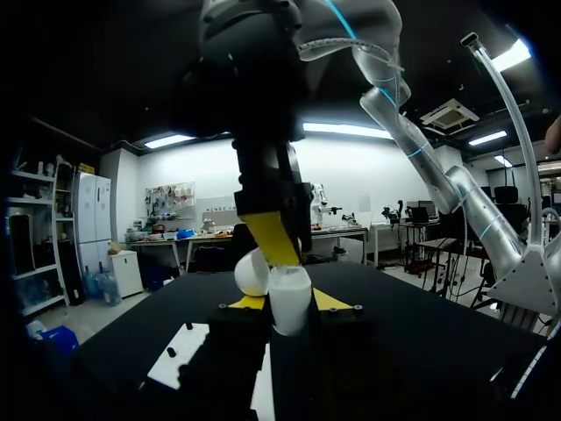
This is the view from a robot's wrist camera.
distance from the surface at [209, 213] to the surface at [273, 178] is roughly 317 cm
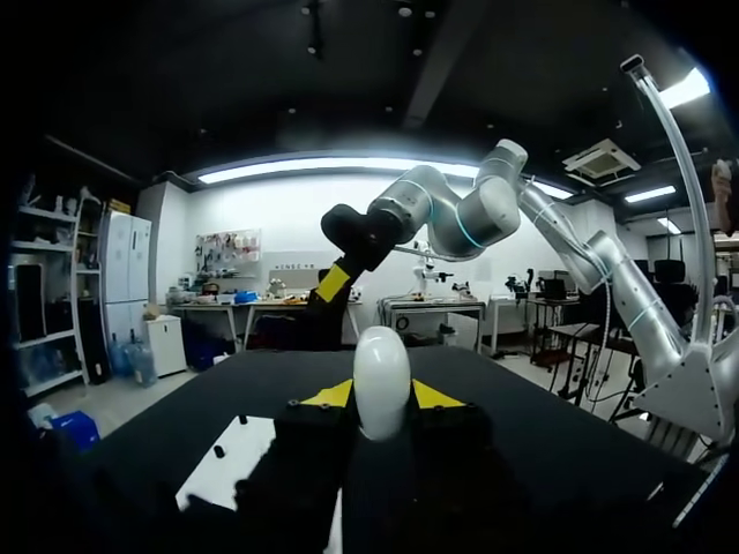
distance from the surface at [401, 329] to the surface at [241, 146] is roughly 332 cm
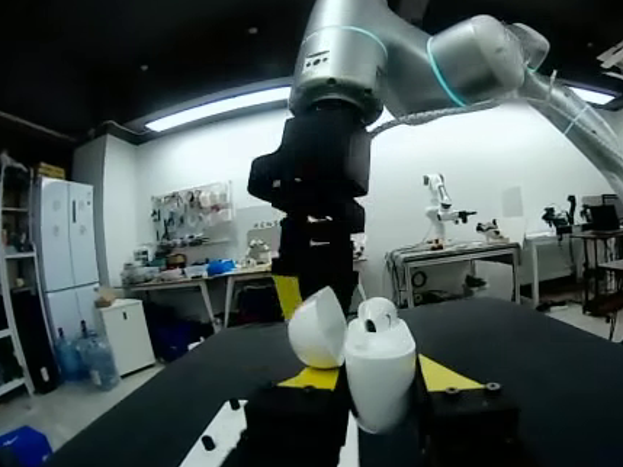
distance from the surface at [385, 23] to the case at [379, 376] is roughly 34 cm
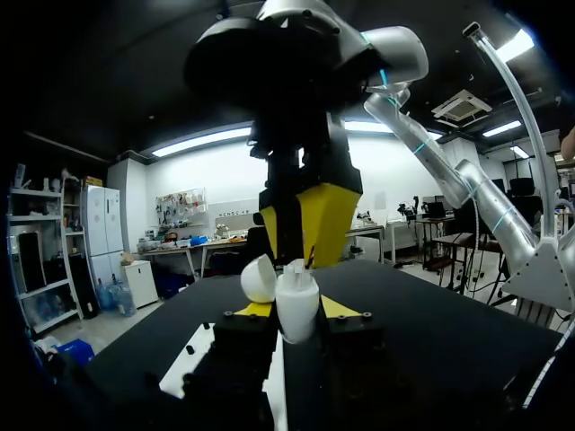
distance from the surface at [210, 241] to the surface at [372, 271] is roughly 265 cm
